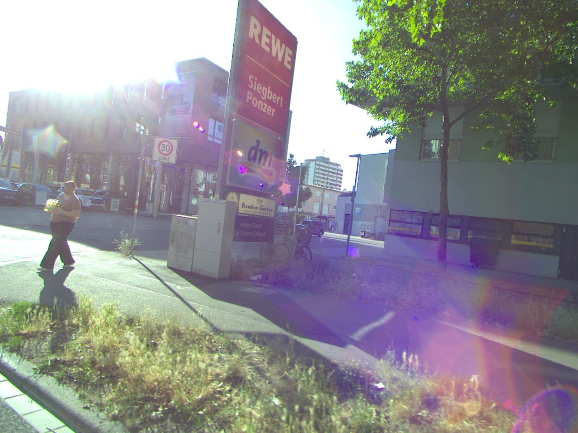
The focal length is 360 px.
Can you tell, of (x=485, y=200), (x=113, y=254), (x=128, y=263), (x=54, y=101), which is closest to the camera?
(x=128, y=263)

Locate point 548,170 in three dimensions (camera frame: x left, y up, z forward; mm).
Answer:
(-11949, 2022, 16030)

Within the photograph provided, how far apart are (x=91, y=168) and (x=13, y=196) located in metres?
23.9

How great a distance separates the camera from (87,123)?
1490 inches

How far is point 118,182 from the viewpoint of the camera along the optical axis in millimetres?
36585

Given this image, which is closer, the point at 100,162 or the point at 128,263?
the point at 128,263

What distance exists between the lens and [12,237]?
10.4 m

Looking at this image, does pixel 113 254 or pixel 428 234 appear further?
pixel 428 234

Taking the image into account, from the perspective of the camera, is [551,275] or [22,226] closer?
[22,226]

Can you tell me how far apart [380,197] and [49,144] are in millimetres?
41379

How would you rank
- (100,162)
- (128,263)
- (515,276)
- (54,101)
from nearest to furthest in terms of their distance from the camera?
1. (128,263)
2. (515,276)
3. (54,101)
4. (100,162)

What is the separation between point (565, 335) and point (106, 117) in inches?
1559

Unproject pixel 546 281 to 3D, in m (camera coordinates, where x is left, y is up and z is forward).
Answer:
(-10.65, -2.61, 14.29)

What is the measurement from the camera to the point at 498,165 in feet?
56.4

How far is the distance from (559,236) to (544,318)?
1276 centimetres

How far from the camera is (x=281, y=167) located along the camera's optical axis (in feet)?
32.1

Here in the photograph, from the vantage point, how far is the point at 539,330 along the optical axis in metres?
5.31

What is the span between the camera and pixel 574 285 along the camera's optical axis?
1397 centimetres

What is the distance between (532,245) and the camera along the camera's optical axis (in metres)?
16.2

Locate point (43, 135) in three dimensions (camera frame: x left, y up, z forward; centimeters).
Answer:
(2859, 904, 4297)

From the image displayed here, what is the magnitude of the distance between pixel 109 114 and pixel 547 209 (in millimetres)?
36698

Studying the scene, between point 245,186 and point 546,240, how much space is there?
49.1ft

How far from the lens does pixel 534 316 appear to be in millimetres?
5526
